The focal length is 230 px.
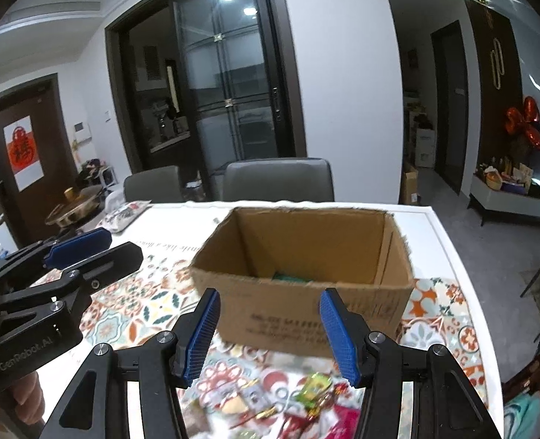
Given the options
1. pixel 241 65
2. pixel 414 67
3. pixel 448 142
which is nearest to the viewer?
pixel 241 65

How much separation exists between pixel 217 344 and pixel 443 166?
11.444 feet

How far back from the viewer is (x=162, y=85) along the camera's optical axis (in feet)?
7.666

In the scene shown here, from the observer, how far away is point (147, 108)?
7.819ft

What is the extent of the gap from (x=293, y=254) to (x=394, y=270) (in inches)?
6.43

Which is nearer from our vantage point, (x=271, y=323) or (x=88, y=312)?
(x=271, y=323)

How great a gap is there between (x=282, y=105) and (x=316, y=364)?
1407mm

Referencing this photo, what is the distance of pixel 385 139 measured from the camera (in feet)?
3.840

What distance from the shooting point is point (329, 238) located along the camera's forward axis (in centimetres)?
32.9

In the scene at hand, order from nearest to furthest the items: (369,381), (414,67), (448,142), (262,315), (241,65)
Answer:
(369,381) → (262,315) → (241,65) → (448,142) → (414,67)

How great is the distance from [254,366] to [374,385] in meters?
0.271

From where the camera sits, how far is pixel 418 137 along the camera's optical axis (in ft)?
8.847

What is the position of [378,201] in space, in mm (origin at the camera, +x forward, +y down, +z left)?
(1384, -122, -711)

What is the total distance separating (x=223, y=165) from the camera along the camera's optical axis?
1.701 m

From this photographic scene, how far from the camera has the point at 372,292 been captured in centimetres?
17.7

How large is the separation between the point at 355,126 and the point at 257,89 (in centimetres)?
66.4

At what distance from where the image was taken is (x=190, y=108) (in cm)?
149.6

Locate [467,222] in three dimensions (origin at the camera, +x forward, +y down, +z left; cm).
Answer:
(156.9, 0.0, -186.6)

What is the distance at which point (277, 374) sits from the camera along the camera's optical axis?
254 millimetres

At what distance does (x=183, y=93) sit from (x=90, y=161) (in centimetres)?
122.8

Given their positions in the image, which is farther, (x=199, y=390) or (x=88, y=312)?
(x=88, y=312)

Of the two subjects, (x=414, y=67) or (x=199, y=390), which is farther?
(x=414, y=67)

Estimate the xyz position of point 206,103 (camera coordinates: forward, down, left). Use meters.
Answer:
(1.459, -0.836, 0.458)
